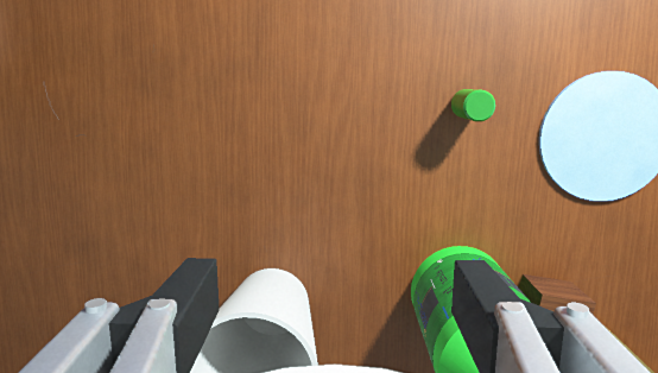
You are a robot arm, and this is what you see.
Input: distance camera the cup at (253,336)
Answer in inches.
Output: 14.4 inches
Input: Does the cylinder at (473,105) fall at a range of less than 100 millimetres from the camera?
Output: no
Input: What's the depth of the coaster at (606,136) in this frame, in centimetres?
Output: 33.7 centimetres
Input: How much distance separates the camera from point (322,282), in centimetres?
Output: 36.8 centimetres
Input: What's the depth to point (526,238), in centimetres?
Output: 35.7 centimetres
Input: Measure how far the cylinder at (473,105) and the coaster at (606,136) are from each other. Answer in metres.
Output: 0.108 metres
